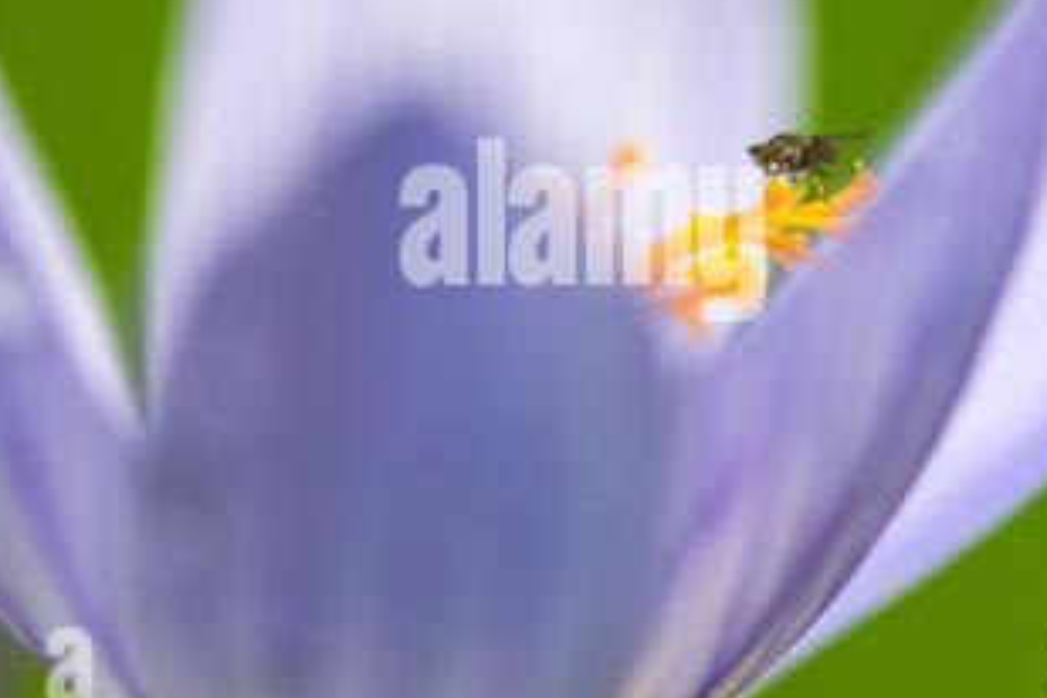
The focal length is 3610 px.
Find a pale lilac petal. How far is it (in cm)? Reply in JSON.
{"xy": [852, 371], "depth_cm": 13.5}
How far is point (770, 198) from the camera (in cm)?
16.4
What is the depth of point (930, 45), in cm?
17.6
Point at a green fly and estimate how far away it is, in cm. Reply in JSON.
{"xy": [804, 160], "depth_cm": 16.8}
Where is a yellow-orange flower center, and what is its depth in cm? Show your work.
Location: (743, 245)
Edge pixels: (648, 286), (875, 188)
Size in pixels = √((875 - 648)² + (286 - 188)²) = 247 px
True size ≈ 1.1 cm
Depth = focal length × true size / size in pixels = 3610 × 1.1 / 247 = 16.1 cm
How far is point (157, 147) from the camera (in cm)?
17.1
